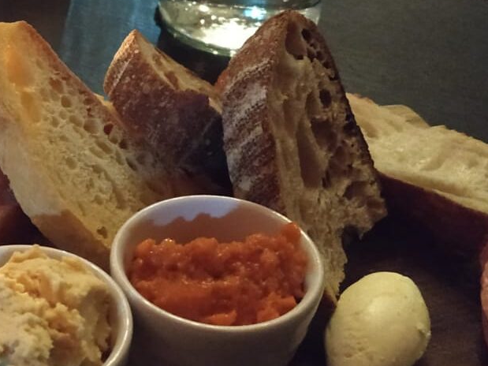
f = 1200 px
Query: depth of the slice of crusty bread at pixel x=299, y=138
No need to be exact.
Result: 418 millimetres
